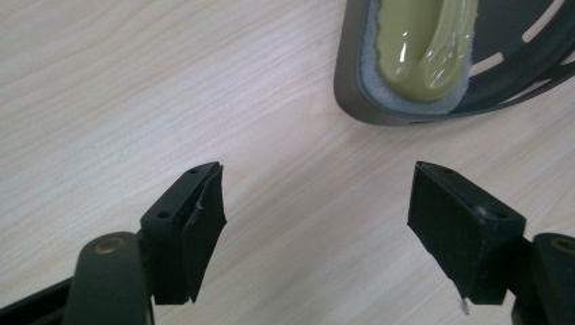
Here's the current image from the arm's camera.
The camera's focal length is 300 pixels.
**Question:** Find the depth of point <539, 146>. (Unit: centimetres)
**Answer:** 23.8

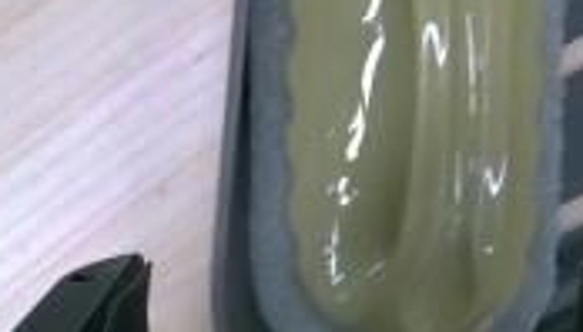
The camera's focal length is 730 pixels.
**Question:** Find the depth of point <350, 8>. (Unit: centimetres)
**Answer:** 16.6

